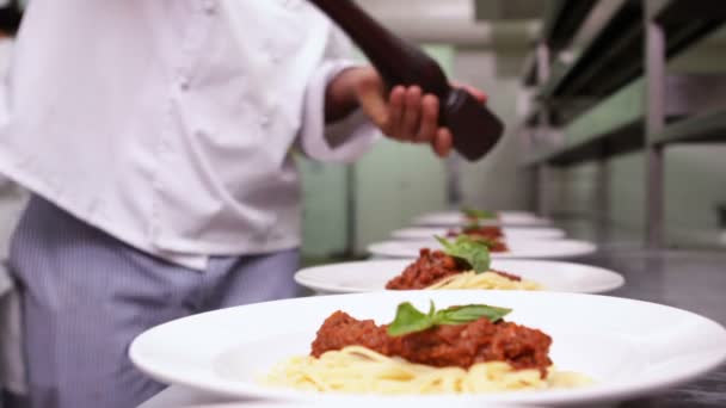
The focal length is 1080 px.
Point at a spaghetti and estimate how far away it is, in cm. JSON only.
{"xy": [410, 375], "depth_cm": 58.2}
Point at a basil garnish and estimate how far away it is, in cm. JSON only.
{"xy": [441, 317], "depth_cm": 56.2}
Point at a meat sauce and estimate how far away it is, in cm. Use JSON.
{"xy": [440, 342], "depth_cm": 57.2}
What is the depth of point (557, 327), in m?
0.603
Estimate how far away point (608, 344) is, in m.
0.564
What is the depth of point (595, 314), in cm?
59.8
